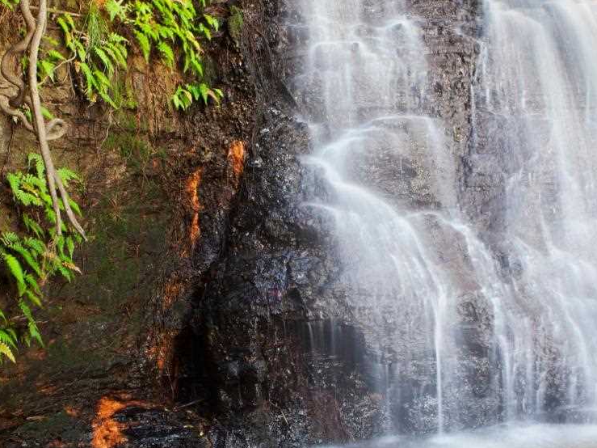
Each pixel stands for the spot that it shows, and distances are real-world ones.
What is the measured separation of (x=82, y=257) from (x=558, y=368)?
401 centimetres

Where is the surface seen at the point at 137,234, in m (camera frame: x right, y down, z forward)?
(-1.30, 0.08, 5.70)

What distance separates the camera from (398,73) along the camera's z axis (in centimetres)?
722

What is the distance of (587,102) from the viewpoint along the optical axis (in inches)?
307

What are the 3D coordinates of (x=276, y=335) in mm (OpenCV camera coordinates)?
(-172, 855, 5501)

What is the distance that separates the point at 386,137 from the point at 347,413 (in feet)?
8.75

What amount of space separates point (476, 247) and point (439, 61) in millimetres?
2025

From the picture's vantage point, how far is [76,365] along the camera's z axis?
17.2ft

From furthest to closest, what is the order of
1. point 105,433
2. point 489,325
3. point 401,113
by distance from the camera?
point 401,113 → point 489,325 → point 105,433

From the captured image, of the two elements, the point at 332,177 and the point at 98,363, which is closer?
the point at 98,363

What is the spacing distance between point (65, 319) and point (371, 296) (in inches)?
93.5

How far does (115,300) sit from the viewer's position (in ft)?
18.1

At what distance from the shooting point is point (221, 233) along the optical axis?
611 cm

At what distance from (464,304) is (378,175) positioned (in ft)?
4.70

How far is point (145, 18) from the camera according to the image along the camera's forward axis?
19.1ft

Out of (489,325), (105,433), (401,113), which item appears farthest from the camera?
(401,113)

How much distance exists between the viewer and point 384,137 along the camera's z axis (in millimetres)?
6813

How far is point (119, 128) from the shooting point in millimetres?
5670

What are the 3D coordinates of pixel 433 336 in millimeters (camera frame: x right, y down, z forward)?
(1076, 897, 5792)

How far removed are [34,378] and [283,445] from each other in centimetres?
186

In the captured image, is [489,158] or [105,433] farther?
[489,158]

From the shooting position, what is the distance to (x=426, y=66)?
23.9ft
